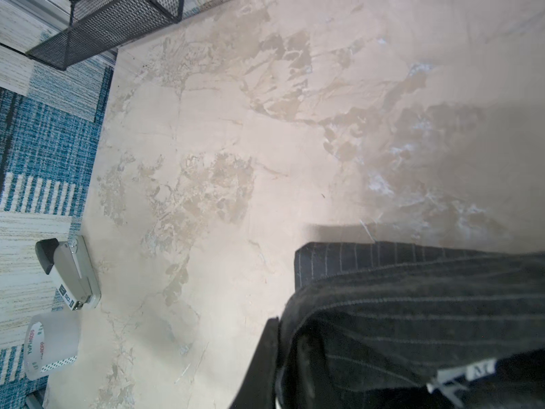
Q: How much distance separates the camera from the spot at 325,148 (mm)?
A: 231
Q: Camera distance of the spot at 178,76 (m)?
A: 0.384
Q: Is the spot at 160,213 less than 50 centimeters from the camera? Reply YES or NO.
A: YES
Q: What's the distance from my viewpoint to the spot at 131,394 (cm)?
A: 34.6
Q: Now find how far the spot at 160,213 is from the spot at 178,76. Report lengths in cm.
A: 21.0
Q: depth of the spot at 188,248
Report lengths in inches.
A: 12.6
